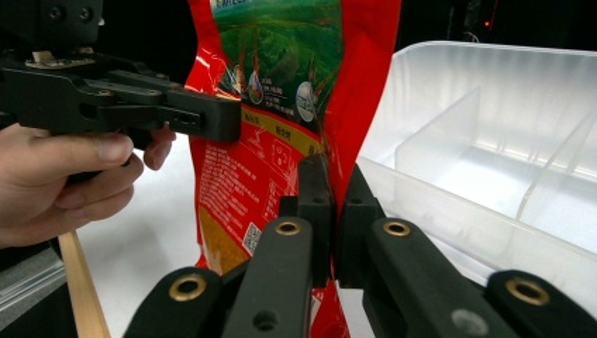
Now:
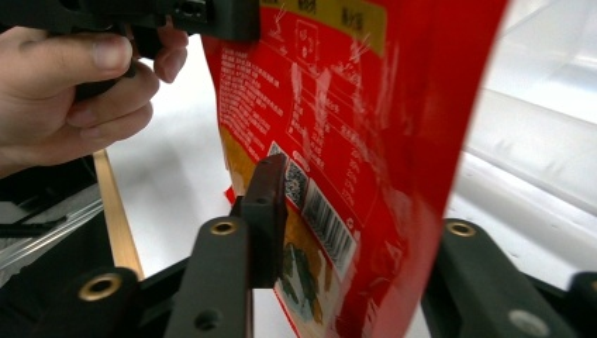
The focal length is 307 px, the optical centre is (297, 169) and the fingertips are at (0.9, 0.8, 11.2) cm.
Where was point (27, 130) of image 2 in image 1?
[17, 213]
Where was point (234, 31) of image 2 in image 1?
[220, 135]
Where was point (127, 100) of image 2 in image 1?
[114, 184]
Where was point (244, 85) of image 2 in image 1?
[223, 174]
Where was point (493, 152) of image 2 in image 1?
[421, 221]
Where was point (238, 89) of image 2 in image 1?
[218, 176]
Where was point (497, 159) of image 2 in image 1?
[425, 227]
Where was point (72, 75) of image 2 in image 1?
[76, 166]
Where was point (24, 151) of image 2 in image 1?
[5, 233]
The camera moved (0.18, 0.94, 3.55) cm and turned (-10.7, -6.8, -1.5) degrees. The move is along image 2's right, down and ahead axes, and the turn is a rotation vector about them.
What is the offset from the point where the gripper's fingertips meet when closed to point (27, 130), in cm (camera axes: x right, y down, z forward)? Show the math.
Same point in image 1: (17, 213)
Lens distortion: small
Corrected for the turn = (17, 213) rotated by (10.7, 6.8, 1.5) degrees = (79, 148)
Disparity in x = 79 - 27 = 52 px
Pixels from centre = 79 - 297 = -218 px
Depth = (focal length · move right - pixels from centre · move ahead) / disparity = (307 · 0.18 - (-218) · 3.55) / 52 = (55.26 - (-773.9)) / 52 = 829.16 / 52 = 15.9 cm
Right of the camera = (x - centre x) · depth / focal length = (27 - 297) · 15.9 / 307 = -14.0 cm
Down from the camera = (y - centre y) · depth / focal length = (130 - 169) · 15.9 / 307 = -2.0 cm
Offset = (right, down, depth) - fingertips = (-14.0, -2.0, 15.9) - (0.9, 0.8, 11.2) = (-14.9, -2.8, 4.7) cm
Is that point where the fingertips would close? no
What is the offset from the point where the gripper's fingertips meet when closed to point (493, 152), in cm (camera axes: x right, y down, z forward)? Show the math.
Same point in image 1: (421, 221)
Lens distortion: small
Corrected for the turn = (421, 221) rotated by (10.7, 6.8, 1.5) degrees = (463, 168)
Disparity in x = 463 - 493 = -30 px
Pixels from centre = 463 - 297 = 166 px
Depth = (focal length · move right - pixels from centre · move ahead) / disparity = (307 · 0.18 - 166 · 3.55) / (-30) = (55.26 - 589.3) / (-30) = -534.04 / (-30) = 17.8 cm
Right of the camera = (x - centre x) · depth / focal length = (493 - 297) · 17.8 / 307 = 11.4 cm
Down from the camera = (y - centre y) · depth / focal length = (152 - 169) · 17.8 / 307 = -1.0 cm
Offset = (right, down, depth) - fingertips = (11.4, -1.0, 17.8) - (0.9, 0.8, 11.2) = (10.5, -1.8, 6.6) cm
Is that point where the fingertips would close? no
